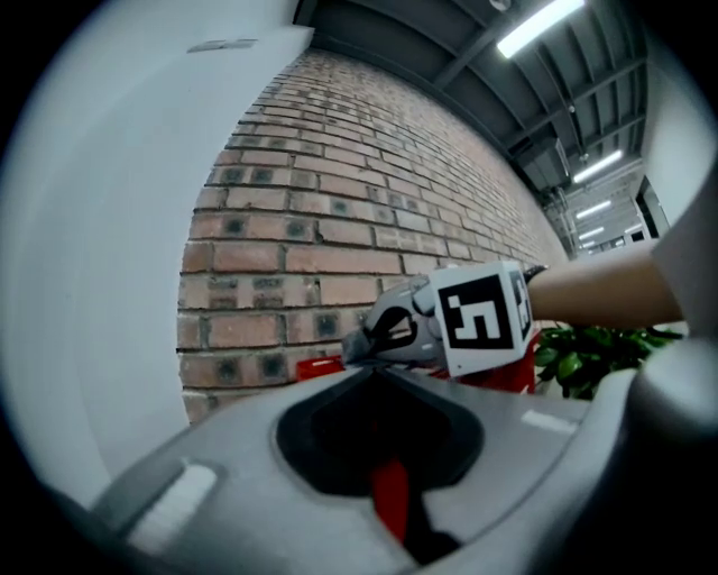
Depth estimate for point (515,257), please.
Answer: 72.0 centimeters
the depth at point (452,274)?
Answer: 12.0 centimeters
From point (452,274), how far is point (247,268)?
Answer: 28.4 centimeters
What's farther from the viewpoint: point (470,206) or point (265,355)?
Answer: Point (470,206)
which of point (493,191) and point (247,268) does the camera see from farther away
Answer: Point (493,191)
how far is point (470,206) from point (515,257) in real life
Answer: 42.2 centimeters
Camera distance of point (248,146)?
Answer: 27.5 centimeters
